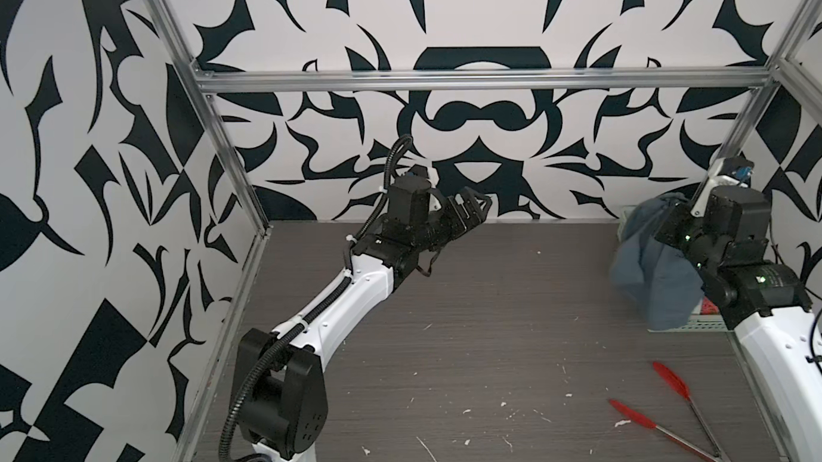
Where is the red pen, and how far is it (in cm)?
(674, 381), 92.7 cm
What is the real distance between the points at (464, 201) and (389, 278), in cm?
21.9
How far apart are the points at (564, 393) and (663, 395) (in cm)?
20.5
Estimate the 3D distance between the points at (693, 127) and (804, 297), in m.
0.70
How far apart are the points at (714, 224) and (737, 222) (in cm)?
2.8
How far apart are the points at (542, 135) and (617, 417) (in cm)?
65.3
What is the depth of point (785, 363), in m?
0.46
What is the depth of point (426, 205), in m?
0.69
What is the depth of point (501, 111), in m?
1.03
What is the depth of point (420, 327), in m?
1.02
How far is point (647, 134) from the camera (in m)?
1.08
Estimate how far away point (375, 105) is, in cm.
101.9
